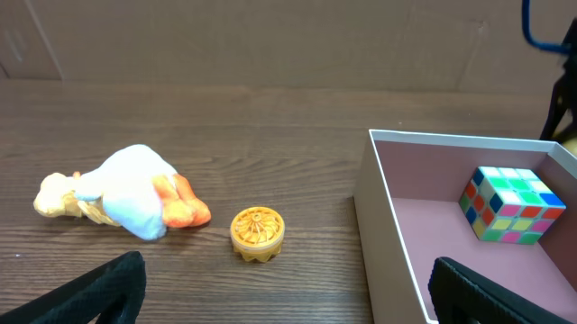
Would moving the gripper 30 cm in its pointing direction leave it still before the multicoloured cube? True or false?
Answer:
False
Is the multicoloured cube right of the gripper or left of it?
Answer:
Right, that's it.
